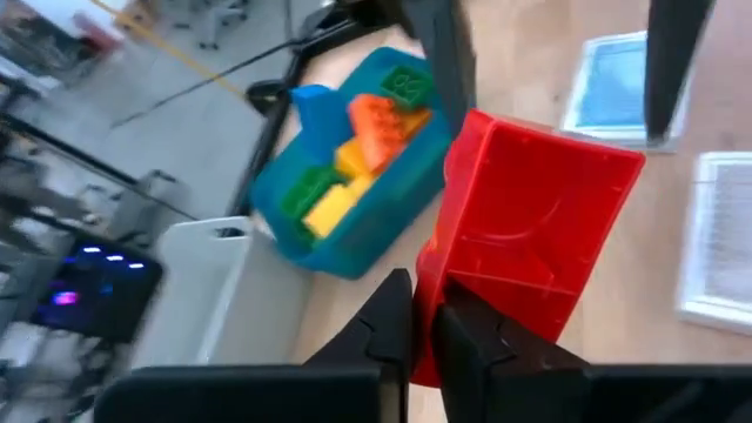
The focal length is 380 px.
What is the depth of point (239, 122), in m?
2.729
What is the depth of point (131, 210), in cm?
269.2
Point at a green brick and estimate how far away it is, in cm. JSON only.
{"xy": [408, 82], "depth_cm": 31.4}
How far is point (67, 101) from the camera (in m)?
3.855
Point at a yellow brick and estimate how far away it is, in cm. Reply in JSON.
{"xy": [322, 219], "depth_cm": 28.2}
